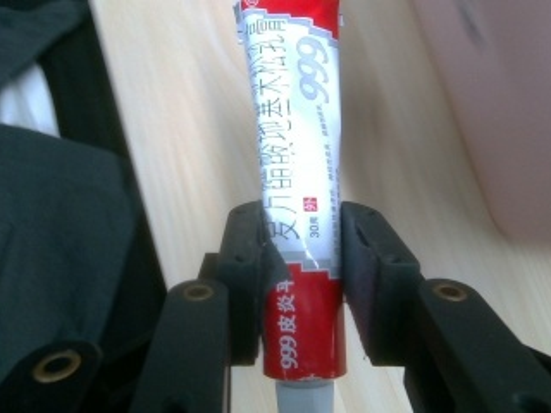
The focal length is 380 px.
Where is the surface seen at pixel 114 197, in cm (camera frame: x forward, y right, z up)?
(22.5, -9.8, 0.6)

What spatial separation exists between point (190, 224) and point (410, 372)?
10.4 centimetres

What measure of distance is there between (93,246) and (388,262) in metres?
0.199

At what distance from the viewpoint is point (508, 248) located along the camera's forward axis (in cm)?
15.6

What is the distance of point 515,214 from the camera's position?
149 mm

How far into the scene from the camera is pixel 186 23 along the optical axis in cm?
16.4

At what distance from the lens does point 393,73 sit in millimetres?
164

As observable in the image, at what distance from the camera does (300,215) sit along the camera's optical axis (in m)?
0.089

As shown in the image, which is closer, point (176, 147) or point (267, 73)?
point (267, 73)

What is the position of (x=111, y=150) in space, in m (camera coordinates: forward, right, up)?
(0.236, -0.105, 0.036)

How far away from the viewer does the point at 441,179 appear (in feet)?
0.519

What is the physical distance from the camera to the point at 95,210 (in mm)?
225

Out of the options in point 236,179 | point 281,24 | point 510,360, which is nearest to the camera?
point 510,360

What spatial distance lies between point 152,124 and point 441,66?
0.127 metres

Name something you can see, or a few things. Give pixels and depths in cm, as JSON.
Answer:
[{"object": "red-and-white ointment tube", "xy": [298, 184], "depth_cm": 8.9}]

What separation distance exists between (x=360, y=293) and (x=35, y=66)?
28.0 centimetres

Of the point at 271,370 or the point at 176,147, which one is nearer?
the point at 271,370

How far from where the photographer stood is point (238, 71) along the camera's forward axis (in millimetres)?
162
